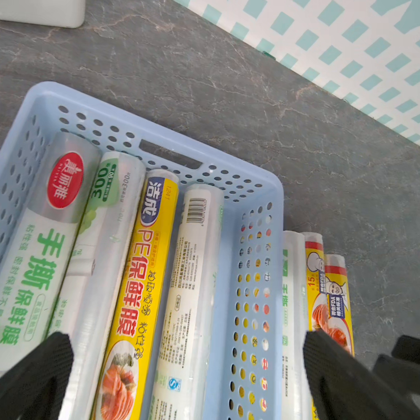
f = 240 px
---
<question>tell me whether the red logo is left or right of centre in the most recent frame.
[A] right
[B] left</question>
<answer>B</answer>
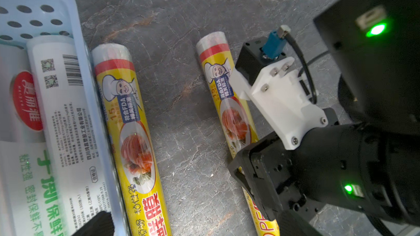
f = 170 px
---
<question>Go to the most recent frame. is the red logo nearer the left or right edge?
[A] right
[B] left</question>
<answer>B</answer>
